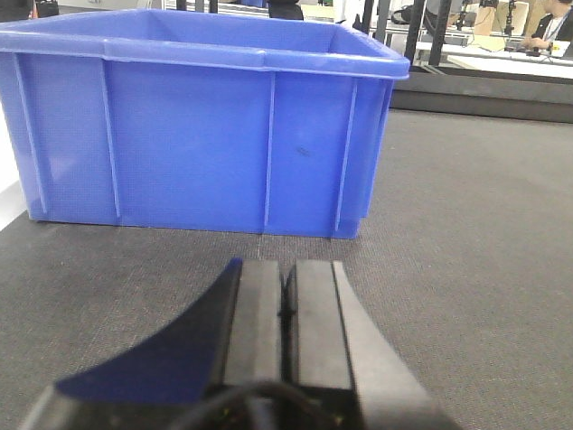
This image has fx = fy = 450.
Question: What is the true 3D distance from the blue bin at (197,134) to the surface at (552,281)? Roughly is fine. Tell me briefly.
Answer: About 13 inches, straight-line.

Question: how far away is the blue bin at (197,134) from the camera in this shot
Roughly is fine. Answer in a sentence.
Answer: I'd say 15 inches.

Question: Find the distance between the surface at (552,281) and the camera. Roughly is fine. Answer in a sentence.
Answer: The depth is 16 inches.

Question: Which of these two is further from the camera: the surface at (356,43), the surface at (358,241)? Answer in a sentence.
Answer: The surface at (356,43) sits farther back.

